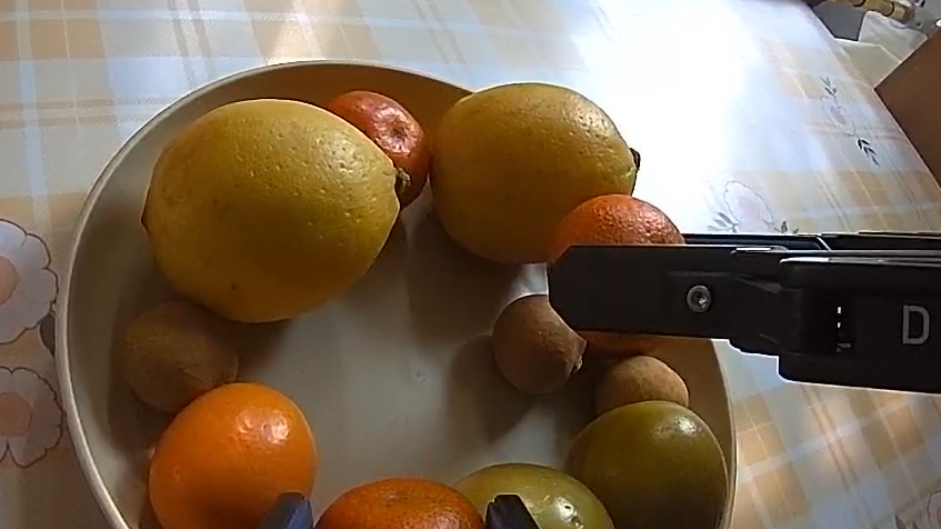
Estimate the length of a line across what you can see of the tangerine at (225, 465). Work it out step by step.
Physical size ~ 3.8 cm
Edge pixels: (158, 519), (298, 409)
Size in pixels = sqrt((298 - 158)**2 + (519 - 409)**2) = 178 px
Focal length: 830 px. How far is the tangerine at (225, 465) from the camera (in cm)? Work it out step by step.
Depth = focal length * physical size / size in pixels = 830 * 3.8 / 178 = 17.7 cm
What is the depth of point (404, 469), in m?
0.22
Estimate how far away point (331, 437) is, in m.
0.21
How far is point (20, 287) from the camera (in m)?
0.20
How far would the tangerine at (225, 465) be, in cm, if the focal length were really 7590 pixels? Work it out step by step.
Depth = focal length * physical size / size in pixels = 7590 * 3.8 / 178 = 162.0 cm
